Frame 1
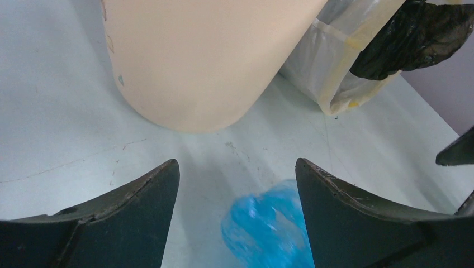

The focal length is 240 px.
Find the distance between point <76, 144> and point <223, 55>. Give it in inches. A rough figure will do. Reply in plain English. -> The distance of point <76, 144> from point <223, 55> is about 8 inches.
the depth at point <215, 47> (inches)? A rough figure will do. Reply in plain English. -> Point <215, 47> appears at a camera distance of 8 inches.
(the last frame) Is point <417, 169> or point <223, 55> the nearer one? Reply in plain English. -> Point <417, 169> and point <223, 55> differ in depth, and the closer of them is point <223, 55>.
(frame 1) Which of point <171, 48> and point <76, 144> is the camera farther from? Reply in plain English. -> Of point <171, 48> and point <76, 144>, the one farther from the camera is point <76, 144>.
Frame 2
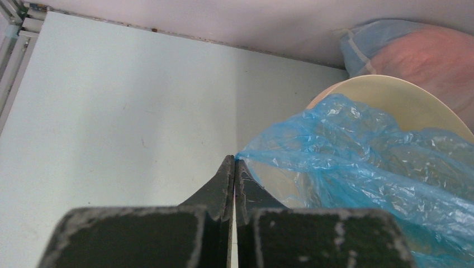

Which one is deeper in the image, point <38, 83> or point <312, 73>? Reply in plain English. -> Out of point <312, 73> and point <38, 83>, the one further from the camera is point <312, 73>.
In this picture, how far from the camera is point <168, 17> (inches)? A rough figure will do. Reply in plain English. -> Measured from the camera, point <168, 17> is 19 inches away.
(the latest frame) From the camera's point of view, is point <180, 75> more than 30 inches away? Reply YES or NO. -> NO
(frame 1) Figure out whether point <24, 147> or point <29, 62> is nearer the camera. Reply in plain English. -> Between point <24, 147> and point <29, 62>, the nearer to the camera turns out to be point <24, 147>.
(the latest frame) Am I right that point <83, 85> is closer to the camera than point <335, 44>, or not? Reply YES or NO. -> YES
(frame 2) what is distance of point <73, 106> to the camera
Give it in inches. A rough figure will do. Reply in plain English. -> As far as I can tell, point <73, 106> is 16 inches from the camera.
